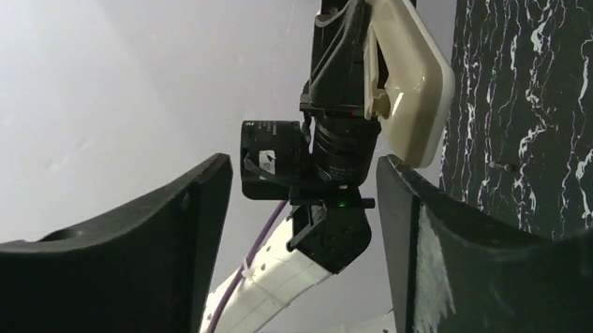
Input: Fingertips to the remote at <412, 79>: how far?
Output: About 53 mm straight-line.
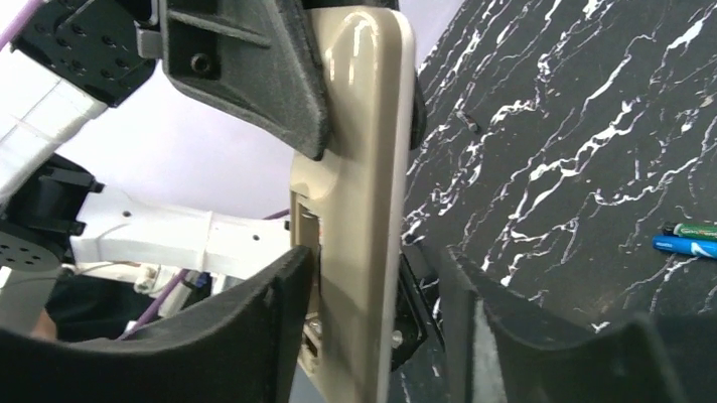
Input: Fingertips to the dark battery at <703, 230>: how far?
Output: About 246 mm straight-line.
